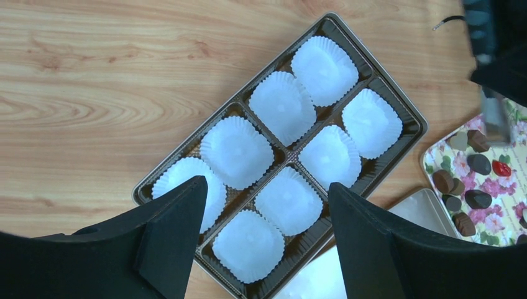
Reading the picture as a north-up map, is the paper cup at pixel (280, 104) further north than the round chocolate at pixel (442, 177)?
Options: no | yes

yes

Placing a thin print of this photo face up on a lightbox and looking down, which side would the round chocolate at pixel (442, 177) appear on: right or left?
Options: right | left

right

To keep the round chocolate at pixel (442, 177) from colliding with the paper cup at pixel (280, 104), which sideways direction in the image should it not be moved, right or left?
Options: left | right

left

